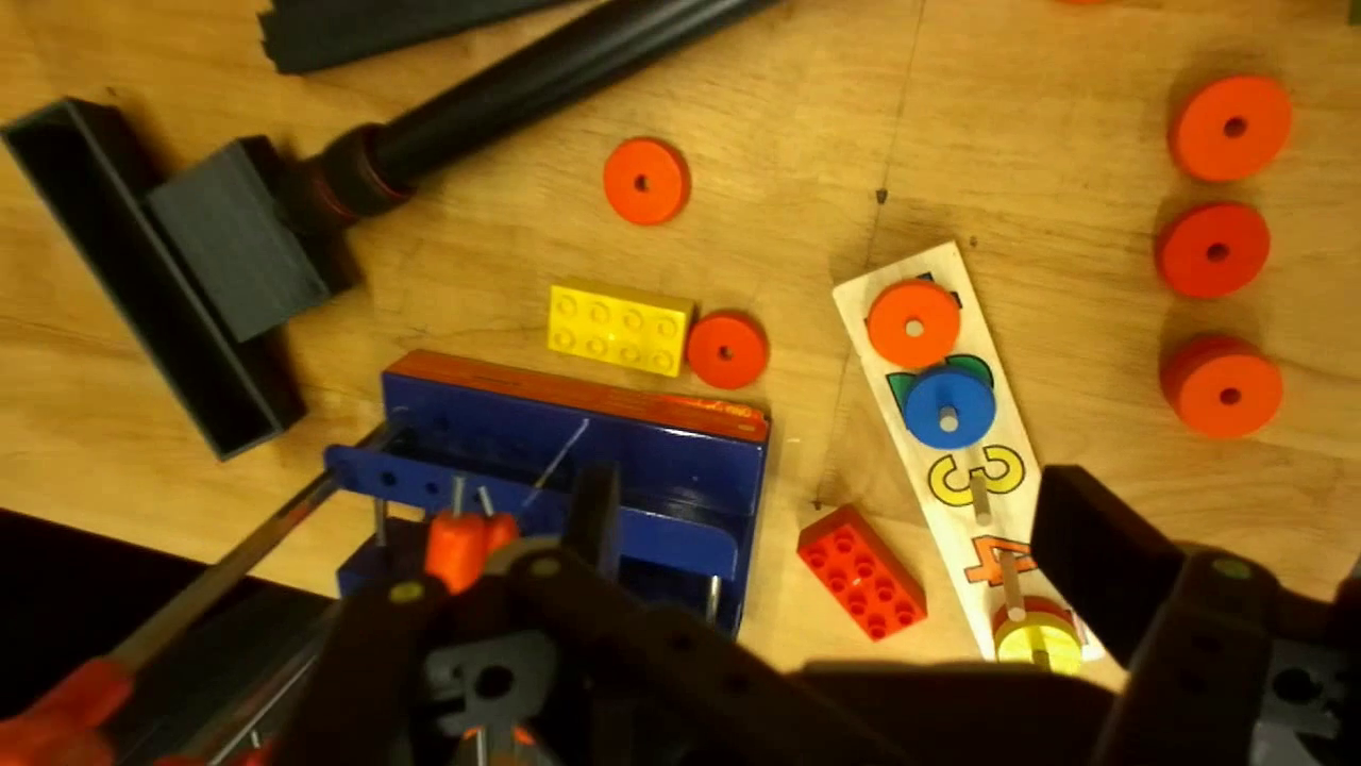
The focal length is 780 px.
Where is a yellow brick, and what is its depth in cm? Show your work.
Location: (621, 326)
Endpoints: (549, 312), (685, 339)
Span in pixels = sqrt((685 - 549)**2 + (339 - 312)**2) = 139 px
Actual span ~ 6.5 cm
Distance = focal length * actual span / span in pixels = 780 * 6.5 / 139 = 36.5 cm
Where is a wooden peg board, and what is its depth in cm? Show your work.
Location: (971, 544)
Endpoints: (908, 475), (1024, 427)
Span in pixels = sqrt((1024 - 908)**2 + (475 - 427)**2) = 126 px
Actual span ~ 5.4 cm
Distance = focal length * actual span / span in pixels = 780 * 5.4 / 126 = 33.4 cm
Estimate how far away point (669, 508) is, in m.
0.34
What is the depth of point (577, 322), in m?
0.36
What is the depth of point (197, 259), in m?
0.39
